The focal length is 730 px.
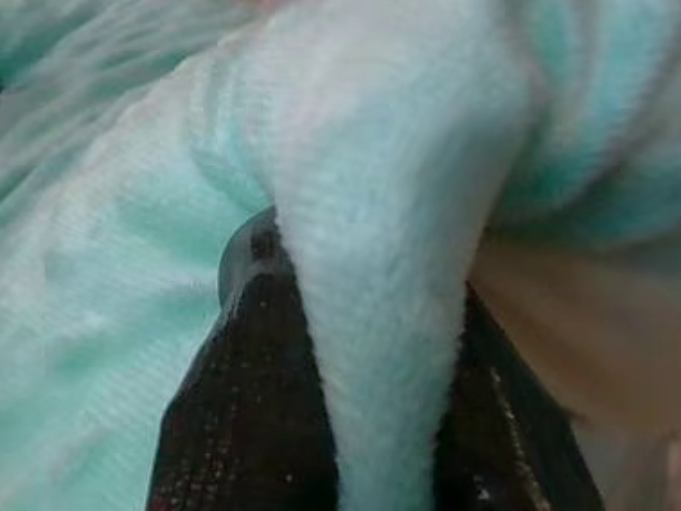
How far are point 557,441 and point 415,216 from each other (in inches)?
0.87

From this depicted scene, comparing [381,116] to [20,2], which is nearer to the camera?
[381,116]

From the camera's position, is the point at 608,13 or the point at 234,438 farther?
the point at 608,13

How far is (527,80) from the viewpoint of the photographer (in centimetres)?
7.2

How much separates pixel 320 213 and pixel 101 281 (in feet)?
0.206

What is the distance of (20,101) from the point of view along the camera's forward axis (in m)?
0.233

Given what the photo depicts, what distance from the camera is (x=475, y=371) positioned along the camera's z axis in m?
0.066

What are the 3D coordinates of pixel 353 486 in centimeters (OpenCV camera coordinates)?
(0.1, 1.9, 6.2)

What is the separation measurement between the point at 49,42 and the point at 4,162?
0.072 meters

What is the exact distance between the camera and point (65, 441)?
10.2 centimetres

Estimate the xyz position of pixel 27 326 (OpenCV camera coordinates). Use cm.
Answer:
(-5.2, 1.2, 12.0)

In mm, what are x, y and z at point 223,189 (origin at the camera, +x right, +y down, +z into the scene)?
(-16, -9, 102)

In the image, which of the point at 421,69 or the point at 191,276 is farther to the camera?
the point at 191,276

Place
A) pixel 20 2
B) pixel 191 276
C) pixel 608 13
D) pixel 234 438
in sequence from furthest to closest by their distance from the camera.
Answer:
pixel 20 2
pixel 191 276
pixel 608 13
pixel 234 438

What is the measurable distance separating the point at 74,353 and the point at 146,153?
33 mm

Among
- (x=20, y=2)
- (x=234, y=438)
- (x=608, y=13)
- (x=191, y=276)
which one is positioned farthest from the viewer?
(x=20, y=2)

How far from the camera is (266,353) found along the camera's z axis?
0.210ft

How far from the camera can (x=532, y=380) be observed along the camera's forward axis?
0.068m

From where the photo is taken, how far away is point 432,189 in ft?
0.210

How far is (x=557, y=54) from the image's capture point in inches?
3.06

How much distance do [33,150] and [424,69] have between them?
16.9cm

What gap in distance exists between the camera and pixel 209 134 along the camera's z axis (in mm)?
103

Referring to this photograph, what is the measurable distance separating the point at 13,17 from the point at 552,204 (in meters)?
0.237
